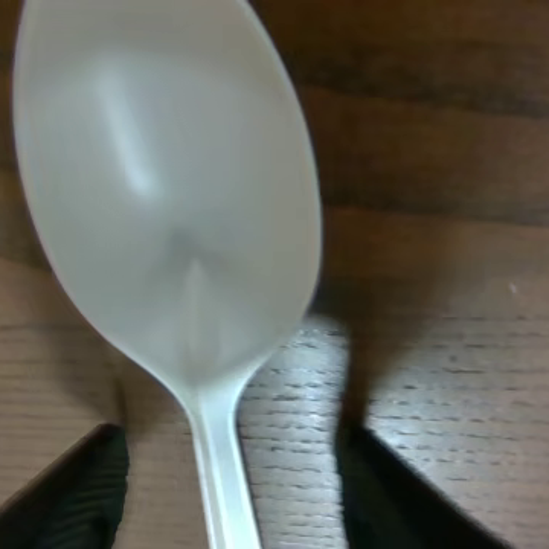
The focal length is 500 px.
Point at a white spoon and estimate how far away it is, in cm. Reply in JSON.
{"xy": [163, 145], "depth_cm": 6.8}
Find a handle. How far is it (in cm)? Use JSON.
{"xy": [227, 502], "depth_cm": 10.3}
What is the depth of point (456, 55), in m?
0.062
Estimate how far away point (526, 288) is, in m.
0.077
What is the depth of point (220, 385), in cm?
8.7
